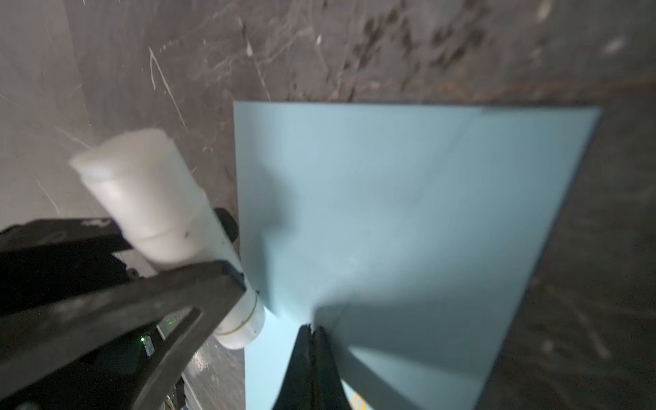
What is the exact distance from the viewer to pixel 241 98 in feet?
0.333

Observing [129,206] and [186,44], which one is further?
[186,44]

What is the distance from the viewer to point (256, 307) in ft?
0.347

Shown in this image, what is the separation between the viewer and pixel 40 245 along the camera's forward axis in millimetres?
80

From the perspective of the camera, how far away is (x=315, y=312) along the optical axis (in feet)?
0.311

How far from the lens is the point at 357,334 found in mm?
82

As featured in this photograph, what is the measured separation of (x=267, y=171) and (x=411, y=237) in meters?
0.062

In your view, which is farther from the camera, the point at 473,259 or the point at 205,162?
the point at 205,162

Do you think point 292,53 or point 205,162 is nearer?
point 292,53

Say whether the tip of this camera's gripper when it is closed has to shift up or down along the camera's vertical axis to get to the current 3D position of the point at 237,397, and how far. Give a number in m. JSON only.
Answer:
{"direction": "down", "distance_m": 0.090}

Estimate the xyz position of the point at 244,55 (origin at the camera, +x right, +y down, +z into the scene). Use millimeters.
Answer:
(-28, -57, 94)

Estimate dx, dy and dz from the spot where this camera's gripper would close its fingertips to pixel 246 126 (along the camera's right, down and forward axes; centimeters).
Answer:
(-2.9, -8.3, 0.8)

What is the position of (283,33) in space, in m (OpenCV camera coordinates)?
(-0.010, -0.055, 0.079)

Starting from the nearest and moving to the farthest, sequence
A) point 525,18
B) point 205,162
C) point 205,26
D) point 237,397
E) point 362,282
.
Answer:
point 525,18 → point 362,282 → point 205,26 → point 205,162 → point 237,397

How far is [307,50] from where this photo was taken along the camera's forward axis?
74 mm

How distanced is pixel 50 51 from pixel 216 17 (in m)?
0.526

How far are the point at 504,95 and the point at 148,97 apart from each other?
219 millimetres

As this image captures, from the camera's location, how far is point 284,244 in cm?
9.9

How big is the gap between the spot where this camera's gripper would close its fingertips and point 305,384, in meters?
0.032

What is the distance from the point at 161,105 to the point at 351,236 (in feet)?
0.550

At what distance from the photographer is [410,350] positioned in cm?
6.9

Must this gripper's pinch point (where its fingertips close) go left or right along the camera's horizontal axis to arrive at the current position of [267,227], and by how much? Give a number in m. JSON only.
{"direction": "left", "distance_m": 0.020}

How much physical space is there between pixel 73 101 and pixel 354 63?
1.993ft

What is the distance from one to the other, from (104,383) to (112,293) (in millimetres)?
42

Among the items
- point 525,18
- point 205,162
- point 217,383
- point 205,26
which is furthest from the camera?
point 217,383

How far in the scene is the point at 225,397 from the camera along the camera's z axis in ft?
0.649

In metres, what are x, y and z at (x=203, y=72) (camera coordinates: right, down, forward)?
(-0.056, -0.064, 0.118)
